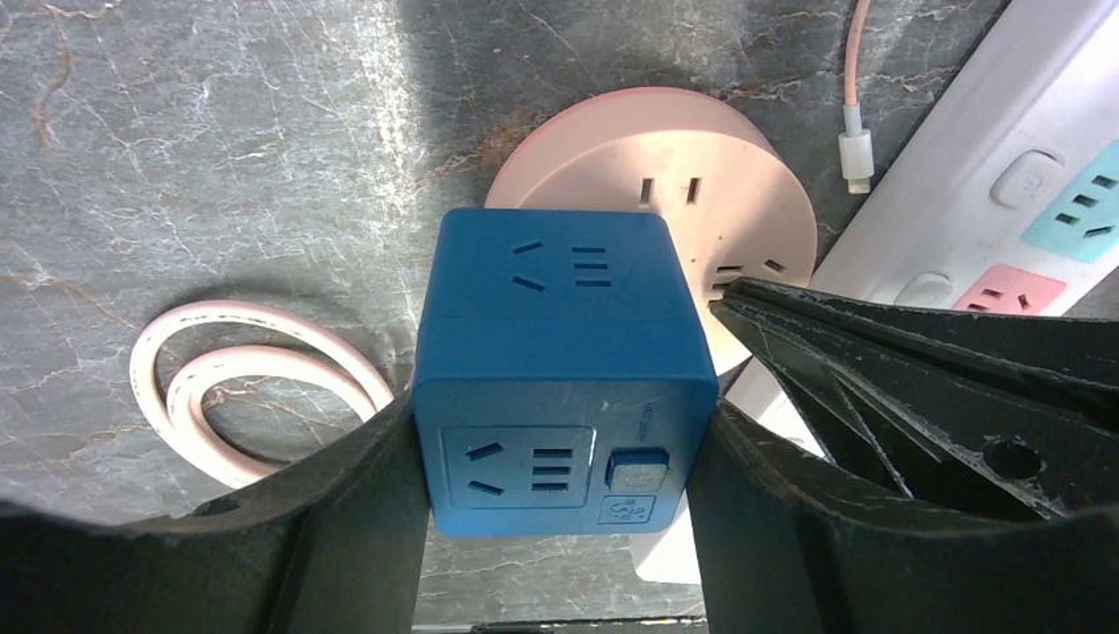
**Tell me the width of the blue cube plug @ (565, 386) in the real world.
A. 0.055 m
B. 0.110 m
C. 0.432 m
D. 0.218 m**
A. 0.055 m

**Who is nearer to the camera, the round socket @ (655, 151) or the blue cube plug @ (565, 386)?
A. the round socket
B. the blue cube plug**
B. the blue cube plug

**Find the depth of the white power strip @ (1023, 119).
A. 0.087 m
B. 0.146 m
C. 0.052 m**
B. 0.146 m

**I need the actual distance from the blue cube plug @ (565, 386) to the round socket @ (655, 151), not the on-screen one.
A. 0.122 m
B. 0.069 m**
B. 0.069 m

